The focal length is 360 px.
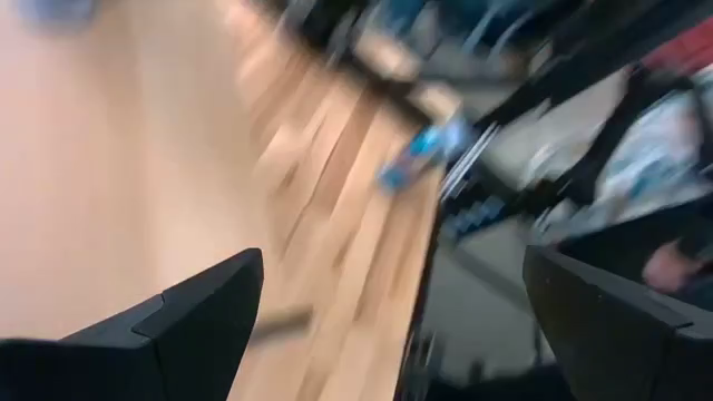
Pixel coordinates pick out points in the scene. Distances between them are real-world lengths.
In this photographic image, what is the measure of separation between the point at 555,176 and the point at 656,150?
1.796 meters

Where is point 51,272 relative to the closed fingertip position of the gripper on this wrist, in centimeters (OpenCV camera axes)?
(-19.8, 2.3, 10.9)

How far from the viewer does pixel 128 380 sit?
5.4 cm

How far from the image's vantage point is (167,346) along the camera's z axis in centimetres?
6.3

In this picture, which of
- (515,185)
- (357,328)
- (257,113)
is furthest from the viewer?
(515,185)

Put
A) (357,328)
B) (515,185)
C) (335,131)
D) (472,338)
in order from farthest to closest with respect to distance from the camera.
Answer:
(472,338)
(515,185)
(335,131)
(357,328)

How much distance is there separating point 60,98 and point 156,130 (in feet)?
0.210

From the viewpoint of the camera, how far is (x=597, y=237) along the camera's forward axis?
2299 mm

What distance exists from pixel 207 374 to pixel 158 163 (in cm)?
25.2

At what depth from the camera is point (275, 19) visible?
0.648 meters

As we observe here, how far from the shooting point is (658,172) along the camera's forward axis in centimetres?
200.8

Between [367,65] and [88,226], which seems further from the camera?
[367,65]

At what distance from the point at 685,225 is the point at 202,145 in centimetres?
248.1

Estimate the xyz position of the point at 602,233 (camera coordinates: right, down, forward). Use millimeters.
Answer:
(1557, 192, 2288)

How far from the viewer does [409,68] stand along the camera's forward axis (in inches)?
32.22

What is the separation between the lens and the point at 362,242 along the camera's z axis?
1.835ft

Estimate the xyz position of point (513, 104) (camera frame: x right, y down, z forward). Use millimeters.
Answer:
(277, -178, 645)

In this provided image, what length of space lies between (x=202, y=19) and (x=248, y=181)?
18.2cm

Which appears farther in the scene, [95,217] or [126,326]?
[95,217]

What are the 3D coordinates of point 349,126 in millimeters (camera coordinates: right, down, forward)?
(-17, -138, 647)

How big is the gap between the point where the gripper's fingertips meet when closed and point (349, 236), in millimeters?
441

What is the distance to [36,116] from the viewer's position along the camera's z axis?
9.76 inches

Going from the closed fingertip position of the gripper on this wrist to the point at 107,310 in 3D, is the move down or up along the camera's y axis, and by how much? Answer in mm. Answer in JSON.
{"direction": "down", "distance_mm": 49}

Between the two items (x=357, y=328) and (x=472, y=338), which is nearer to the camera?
(x=357, y=328)

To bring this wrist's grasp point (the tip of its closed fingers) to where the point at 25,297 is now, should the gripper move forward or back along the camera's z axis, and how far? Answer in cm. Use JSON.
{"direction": "forward", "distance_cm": 9.7}

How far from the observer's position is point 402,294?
56.2 centimetres

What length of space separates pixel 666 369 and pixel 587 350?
1.9 centimetres
